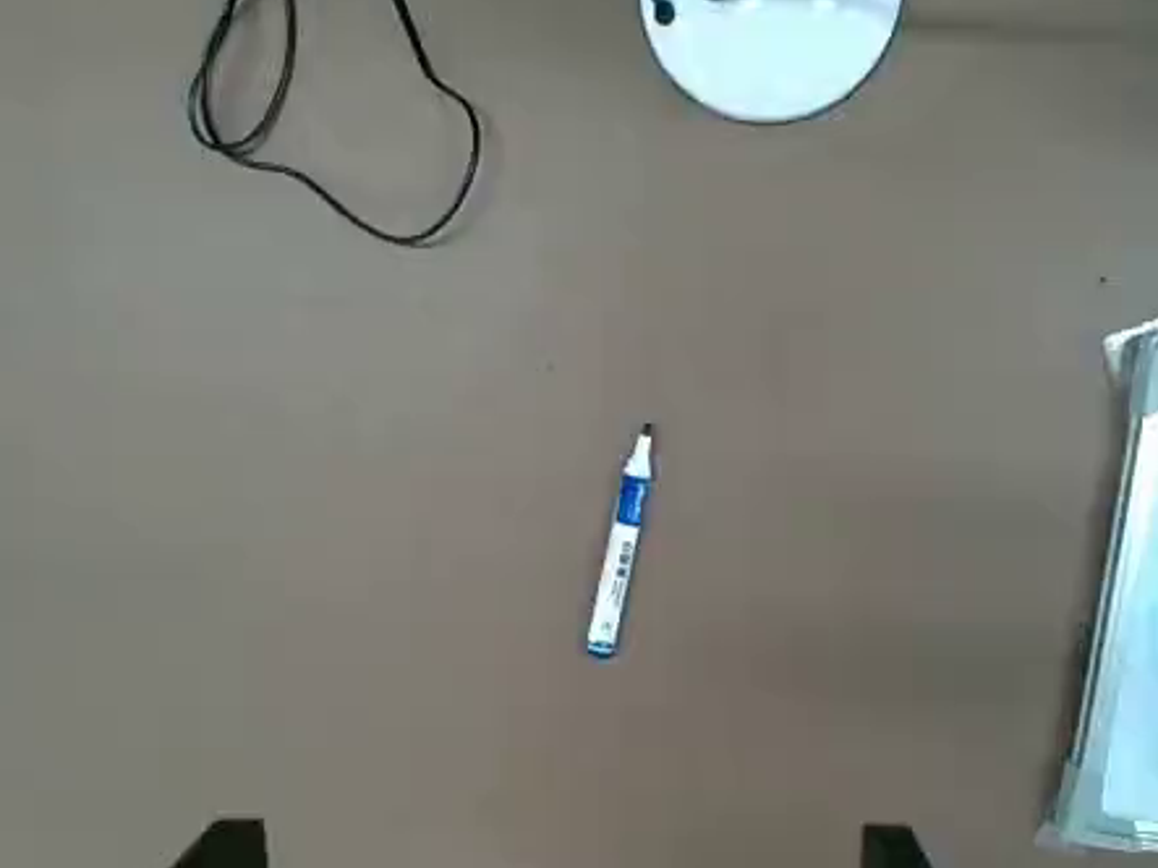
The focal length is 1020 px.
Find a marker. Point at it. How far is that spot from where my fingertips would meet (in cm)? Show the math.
Where the fingertips would meet: pixel (570, 840), depth ≈ 15.6 cm
Marker: pixel (639, 471), depth ≈ 57.1 cm
Ahead = object depth − fingertip depth = 57.1 − 15.6 = 41.5 cm
Right of the fingertips ≈ 1.7 cm
Down from the fingertips ≈ -7.3 cm
Straight-line distance = √(ahead² + right² + down²) = √(41.5² + 1.7² + (-7.3)²) = 42.2 cm
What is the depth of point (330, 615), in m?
0.60
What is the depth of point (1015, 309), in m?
0.56
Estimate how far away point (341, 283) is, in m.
0.58
